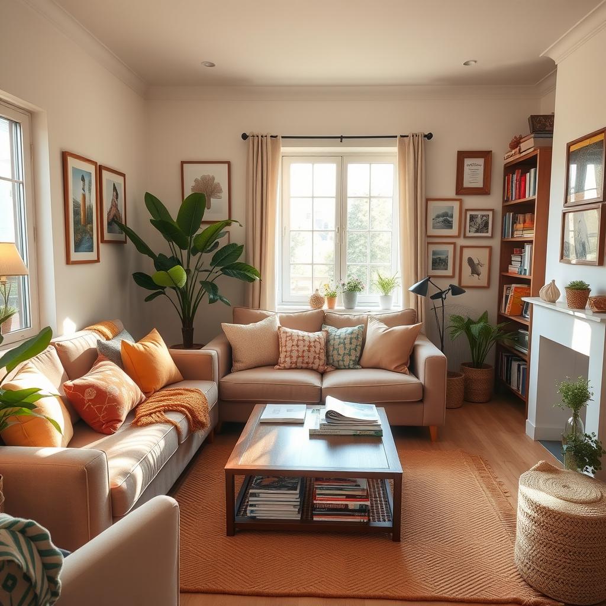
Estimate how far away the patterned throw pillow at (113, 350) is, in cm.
307.8
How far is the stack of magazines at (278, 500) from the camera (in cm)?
247.7
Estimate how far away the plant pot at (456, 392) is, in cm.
439.5
